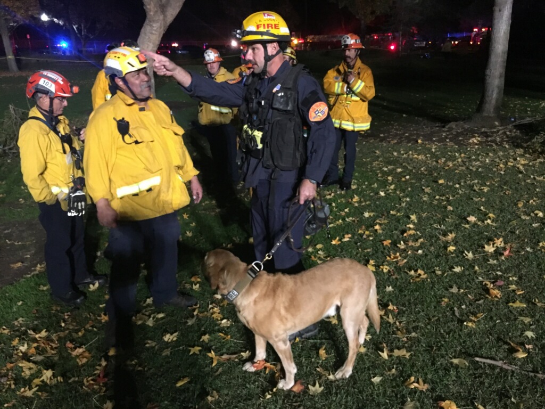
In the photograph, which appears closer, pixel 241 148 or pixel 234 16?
pixel 241 148

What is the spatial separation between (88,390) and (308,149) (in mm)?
2669

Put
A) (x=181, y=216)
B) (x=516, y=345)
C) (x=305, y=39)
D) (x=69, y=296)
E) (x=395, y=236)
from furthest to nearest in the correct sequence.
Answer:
(x=305, y=39) → (x=181, y=216) → (x=395, y=236) → (x=69, y=296) → (x=516, y=345)

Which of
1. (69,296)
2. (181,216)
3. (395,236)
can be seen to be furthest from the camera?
(181,216)

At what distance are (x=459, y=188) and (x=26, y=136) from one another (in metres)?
6.49

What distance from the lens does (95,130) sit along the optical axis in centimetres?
319

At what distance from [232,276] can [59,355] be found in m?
2.01

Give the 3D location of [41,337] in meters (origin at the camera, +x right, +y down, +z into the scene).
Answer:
(-2.23, 1.29, 3.96)

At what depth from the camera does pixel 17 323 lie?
13.8 feet

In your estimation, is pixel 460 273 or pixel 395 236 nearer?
pixel 460 273

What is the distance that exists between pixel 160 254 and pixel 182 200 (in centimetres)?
59

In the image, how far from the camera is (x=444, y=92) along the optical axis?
64.0ft

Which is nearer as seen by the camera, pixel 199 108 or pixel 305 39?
pixel 199 108

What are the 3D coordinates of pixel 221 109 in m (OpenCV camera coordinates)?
(-0.91, -1.69, 7.30)

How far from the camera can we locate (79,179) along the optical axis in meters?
4.13

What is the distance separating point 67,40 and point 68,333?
216 ft

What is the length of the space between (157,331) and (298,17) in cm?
6225

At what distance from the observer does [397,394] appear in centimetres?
313

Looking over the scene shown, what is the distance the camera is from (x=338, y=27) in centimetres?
6166

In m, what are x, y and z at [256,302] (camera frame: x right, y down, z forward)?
(-0.11, 0.71, 2.95)

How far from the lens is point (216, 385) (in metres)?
3.33

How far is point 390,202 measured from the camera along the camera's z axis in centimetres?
679

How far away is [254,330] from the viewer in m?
3.07
